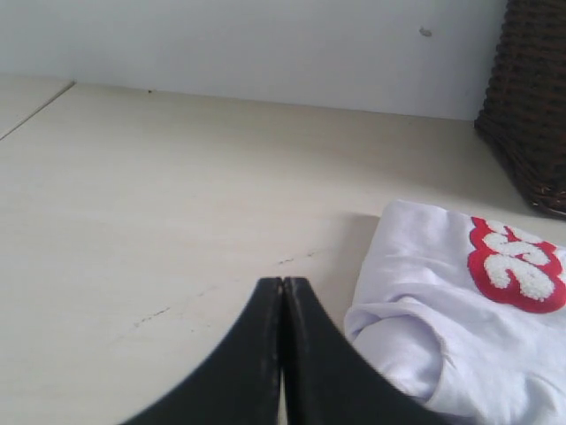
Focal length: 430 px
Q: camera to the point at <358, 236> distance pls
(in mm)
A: 425
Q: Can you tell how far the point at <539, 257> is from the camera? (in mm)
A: 328
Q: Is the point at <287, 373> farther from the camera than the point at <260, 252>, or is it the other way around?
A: point at <260, 252>
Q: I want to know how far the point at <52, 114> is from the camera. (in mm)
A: 619
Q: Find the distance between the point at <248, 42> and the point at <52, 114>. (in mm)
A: 298
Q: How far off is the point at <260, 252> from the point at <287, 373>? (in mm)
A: 303
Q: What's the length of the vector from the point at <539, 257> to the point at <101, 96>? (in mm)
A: 623
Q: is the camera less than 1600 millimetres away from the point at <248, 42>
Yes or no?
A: yes
